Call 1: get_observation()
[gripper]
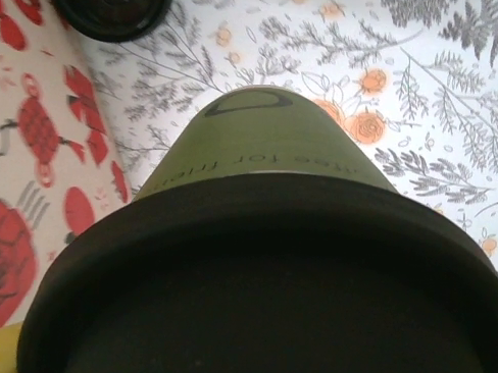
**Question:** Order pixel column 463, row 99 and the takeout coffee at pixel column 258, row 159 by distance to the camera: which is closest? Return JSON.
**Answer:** {"answer": "takeout coffee at pixel column 258, row 159"}

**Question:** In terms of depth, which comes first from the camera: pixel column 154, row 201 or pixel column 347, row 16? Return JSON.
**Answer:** {"answer": "pixel column 154, row 201"}

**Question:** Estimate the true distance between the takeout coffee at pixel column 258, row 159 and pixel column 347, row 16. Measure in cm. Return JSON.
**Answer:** {"answer_cm": 28.6}

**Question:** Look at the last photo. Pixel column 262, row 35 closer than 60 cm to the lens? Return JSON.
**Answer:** {"answer": true}

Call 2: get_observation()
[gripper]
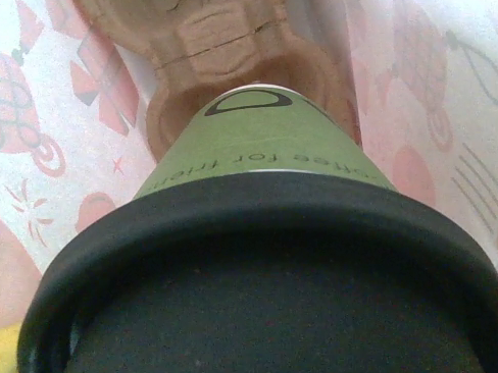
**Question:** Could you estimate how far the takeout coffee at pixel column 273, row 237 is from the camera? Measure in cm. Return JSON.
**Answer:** {"answer_cm": 5.8}

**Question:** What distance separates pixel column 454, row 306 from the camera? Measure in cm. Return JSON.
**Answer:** {"answer_cm": 6.3}

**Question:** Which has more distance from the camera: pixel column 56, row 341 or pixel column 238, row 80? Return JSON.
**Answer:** {"answer": "pixel column 238, row 80"}

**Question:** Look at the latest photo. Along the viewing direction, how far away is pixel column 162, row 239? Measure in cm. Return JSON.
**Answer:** {"answer_cm": 5.6}

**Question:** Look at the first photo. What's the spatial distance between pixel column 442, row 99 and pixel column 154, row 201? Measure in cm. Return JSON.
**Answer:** {"answer_cm": 32.8}

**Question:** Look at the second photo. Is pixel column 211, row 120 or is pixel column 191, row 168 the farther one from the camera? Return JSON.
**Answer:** {"answer": "pixel column 211, row 120"}

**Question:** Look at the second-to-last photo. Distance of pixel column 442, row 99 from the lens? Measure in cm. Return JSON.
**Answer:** {"answer_cm": 32.7}

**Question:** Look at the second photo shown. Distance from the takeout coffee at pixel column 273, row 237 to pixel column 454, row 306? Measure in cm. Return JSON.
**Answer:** {"answer_cm": 3.2}

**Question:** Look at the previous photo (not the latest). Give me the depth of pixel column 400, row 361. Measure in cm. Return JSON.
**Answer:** {"answer_cm": 4.8}

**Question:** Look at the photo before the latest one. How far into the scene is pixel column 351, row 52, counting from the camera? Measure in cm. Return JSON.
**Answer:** {"answer_cm": 32.1}

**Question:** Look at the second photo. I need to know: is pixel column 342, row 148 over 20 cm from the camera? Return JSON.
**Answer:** {"answer": false}

